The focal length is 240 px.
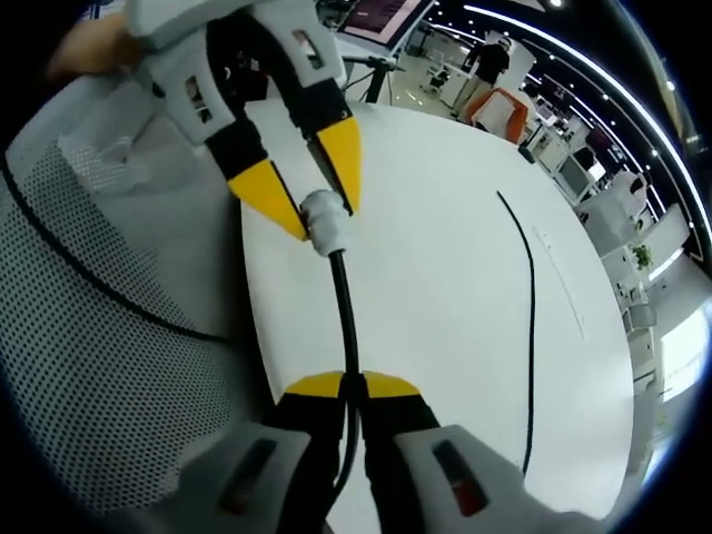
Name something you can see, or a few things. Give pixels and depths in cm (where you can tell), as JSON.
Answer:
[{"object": "cable", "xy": [342, 299]}, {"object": "gland", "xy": [322, 220], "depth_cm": 10.7}]

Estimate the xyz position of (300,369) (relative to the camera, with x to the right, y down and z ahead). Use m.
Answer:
(-0.048, 0.085, 0.184)

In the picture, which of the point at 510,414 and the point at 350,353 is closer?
the point at 350,353

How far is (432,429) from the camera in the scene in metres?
0.060

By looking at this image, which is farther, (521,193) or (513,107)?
(513,107)

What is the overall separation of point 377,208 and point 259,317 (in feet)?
0.650

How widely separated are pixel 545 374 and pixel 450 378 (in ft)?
0.647

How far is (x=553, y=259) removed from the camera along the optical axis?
1.285ft

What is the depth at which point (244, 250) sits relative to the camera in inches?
8.77

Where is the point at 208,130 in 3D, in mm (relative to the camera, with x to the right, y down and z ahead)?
(-63, -59, 72)

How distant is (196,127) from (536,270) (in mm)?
495

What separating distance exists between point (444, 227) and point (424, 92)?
444.2 centimetres

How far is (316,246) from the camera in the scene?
4.26 inches

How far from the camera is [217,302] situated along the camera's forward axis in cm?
19.0

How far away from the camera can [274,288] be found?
8.38 inches

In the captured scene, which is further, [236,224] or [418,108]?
[418,108]

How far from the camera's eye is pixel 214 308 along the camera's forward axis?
18.5 cm

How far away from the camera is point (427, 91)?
3.371 metres
